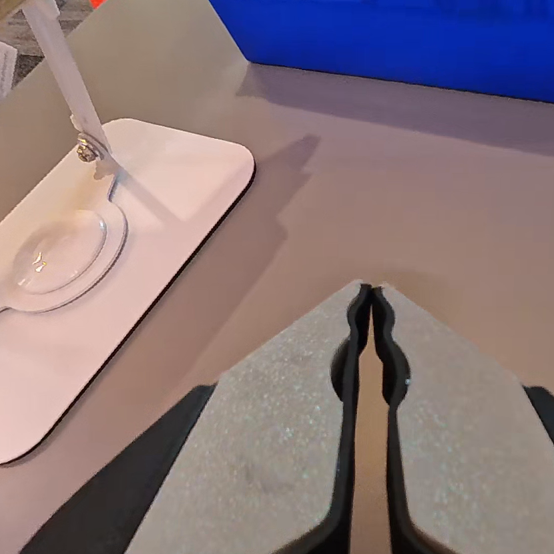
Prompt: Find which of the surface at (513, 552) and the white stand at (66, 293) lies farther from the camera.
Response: The white stand at (66, 293)

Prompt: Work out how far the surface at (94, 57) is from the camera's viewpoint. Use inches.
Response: Around 20.9 in

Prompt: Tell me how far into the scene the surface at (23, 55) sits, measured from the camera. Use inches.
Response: Around 111.1 in

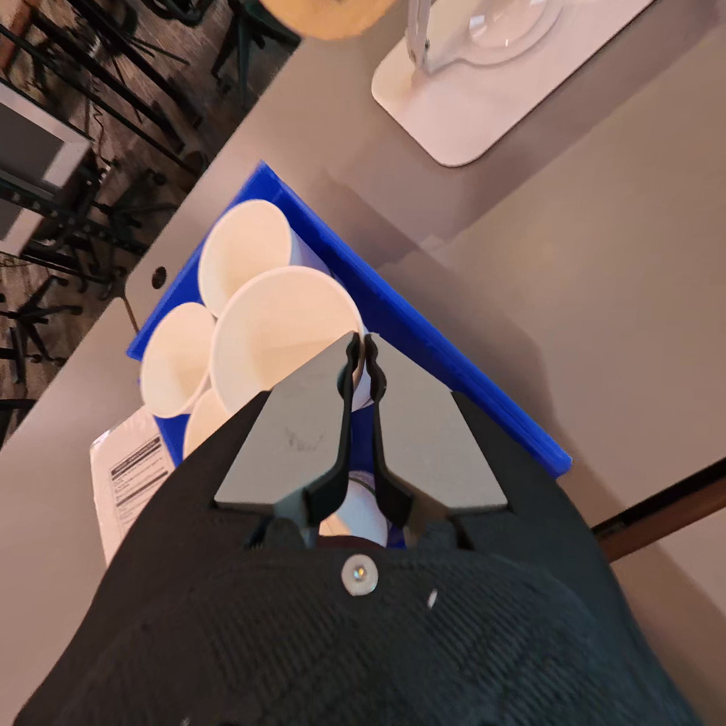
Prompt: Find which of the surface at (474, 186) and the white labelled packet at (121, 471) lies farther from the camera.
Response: The white labelled packet at (121, 471)

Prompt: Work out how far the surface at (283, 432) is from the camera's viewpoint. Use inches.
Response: Around 3.2 in

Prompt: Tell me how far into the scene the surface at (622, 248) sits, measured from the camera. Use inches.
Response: Around 8.4 in

